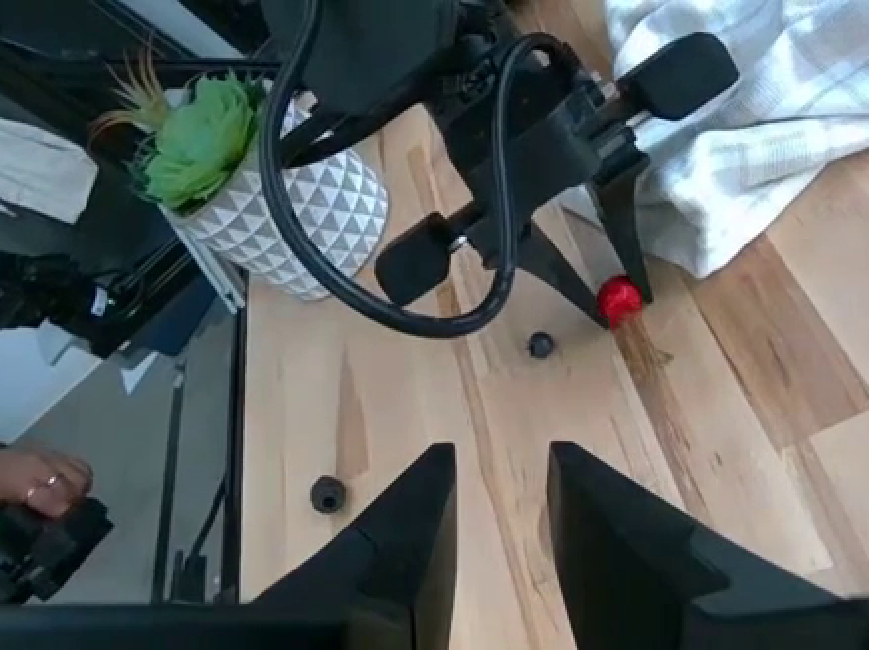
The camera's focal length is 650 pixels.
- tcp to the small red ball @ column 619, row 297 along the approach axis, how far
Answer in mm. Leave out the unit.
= 230
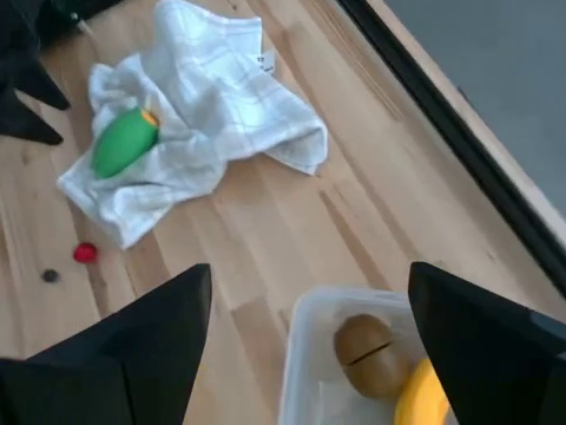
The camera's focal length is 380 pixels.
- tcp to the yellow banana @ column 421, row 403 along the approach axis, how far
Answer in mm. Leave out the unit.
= 131
